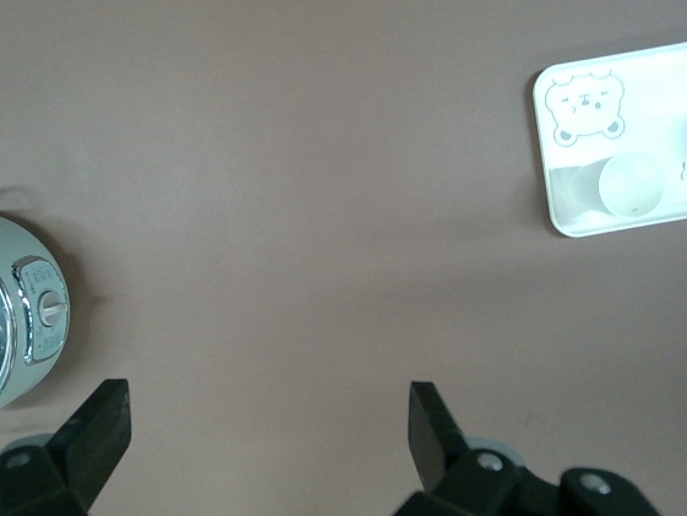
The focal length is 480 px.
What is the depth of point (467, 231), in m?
0.620
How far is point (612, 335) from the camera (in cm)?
62.7
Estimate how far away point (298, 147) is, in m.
0.615
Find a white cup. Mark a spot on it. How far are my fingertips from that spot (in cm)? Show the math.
Where the fingertips would meet: pixel (269, 406), depth: about 16.4 cm
White cup: pixel (622, 185), depth: about 53.4 cm
Ahead = object depth - fingertip depth = 53.4 - 16.4 = 37.0 cm
Right of the fingertips: about 37.8 cm
Down from the fingertips: about -10.9 cm
Straight-line distance = sqrt(ahead^2 + right^2 + down^2) = sqrt(37.0^2 + 37.8^2 + (-10.9)^2) = 54.0 cm
